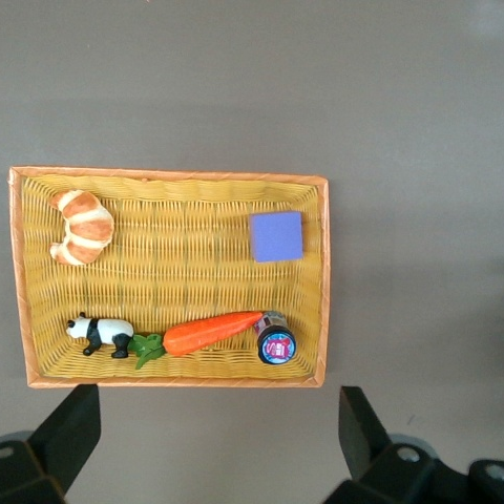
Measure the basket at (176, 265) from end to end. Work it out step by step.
Real size ≈ 39.7 cm
Edges: (16, 276), (329, 276)
Size in pixels = 329 - 16 = 313 px
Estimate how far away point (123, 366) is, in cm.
55.4
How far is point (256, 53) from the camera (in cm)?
55.1
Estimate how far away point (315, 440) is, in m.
0.636
